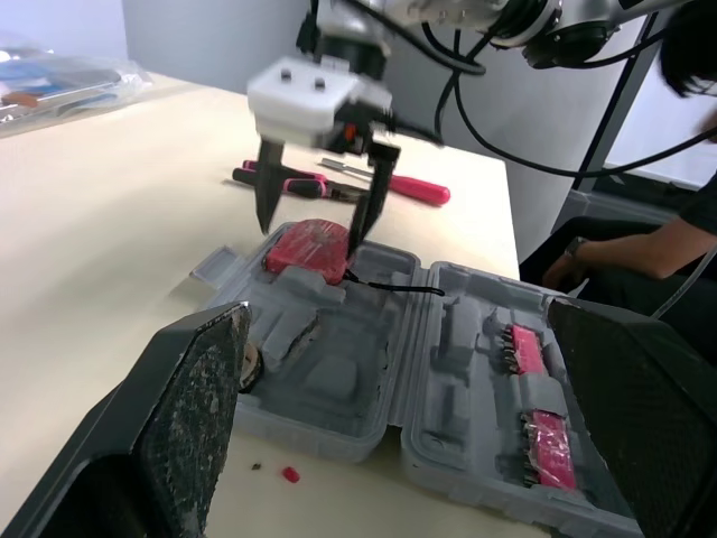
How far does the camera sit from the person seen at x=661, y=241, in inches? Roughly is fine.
30 inches.
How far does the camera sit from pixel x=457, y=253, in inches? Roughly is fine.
16 inches.
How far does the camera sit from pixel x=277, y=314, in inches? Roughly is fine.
11 inches.
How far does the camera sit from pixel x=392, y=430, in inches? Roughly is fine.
9 inches.
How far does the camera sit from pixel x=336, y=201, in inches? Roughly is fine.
19 inches.
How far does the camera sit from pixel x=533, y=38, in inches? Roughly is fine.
13 inches.
